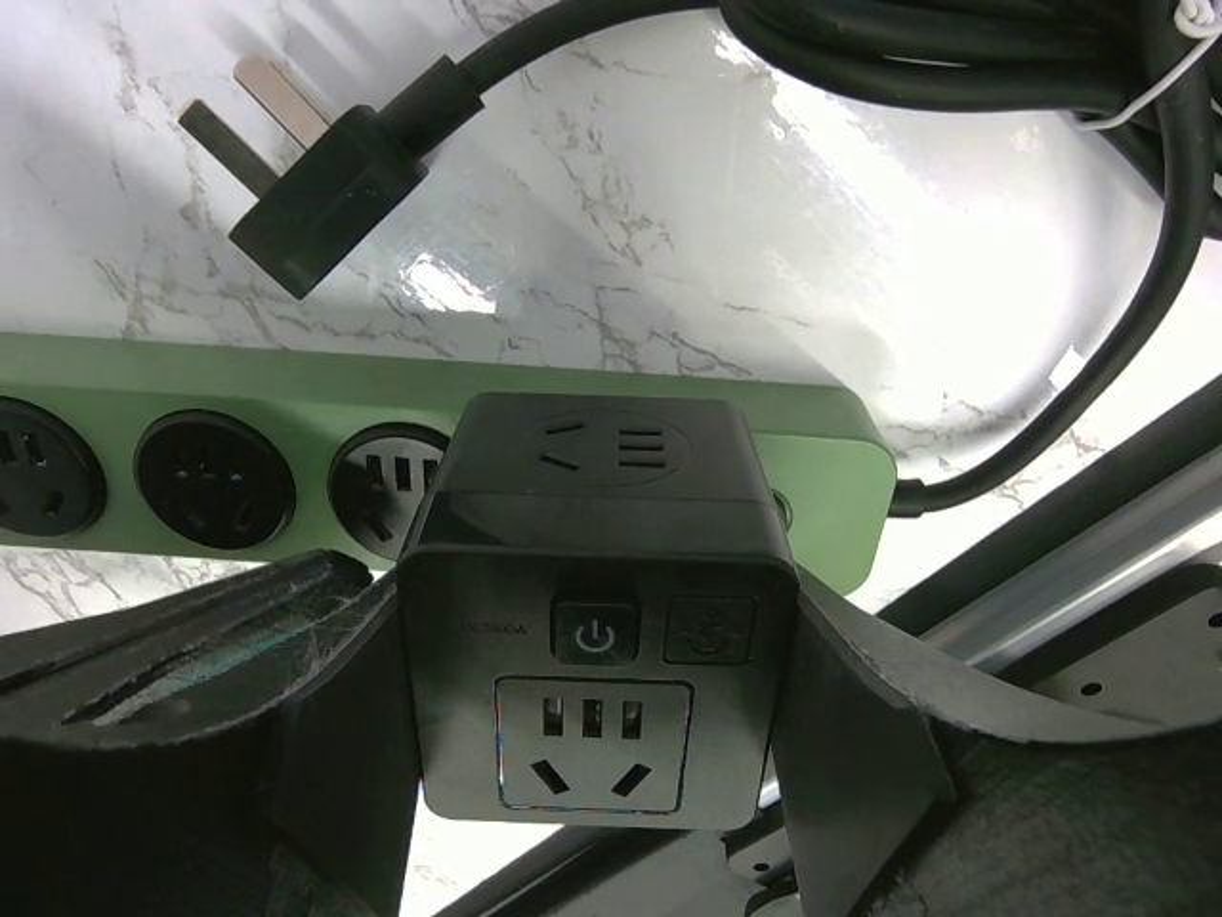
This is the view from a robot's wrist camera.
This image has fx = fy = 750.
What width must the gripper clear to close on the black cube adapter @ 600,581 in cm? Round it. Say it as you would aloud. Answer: six centimetres
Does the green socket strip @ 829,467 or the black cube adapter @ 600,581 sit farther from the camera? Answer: the green socket strip
